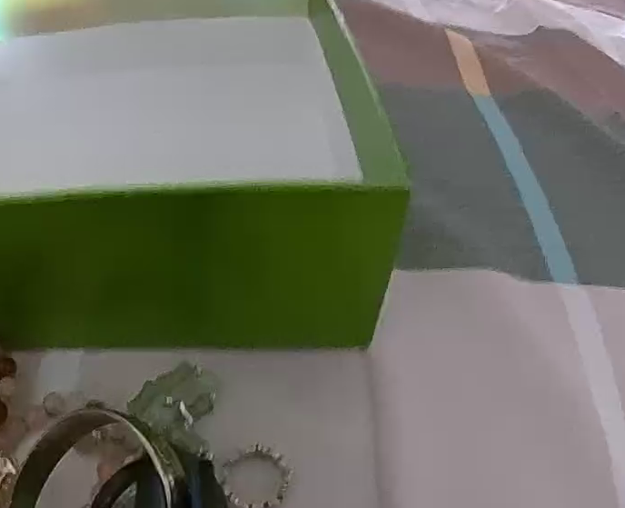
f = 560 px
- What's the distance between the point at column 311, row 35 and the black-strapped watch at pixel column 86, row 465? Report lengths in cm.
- 25.4 centimetres
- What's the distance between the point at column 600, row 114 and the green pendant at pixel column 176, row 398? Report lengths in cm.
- 33.7 centimetres
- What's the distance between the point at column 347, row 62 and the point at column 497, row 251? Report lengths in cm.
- 10.3 centimetres
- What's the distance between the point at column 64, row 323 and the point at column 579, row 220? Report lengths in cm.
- 24.6 centimetres
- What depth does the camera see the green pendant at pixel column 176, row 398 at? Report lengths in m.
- 0.171 metres
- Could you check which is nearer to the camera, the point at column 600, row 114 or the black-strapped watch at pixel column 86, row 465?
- the black-strapped watch at pixel column 86, row 465
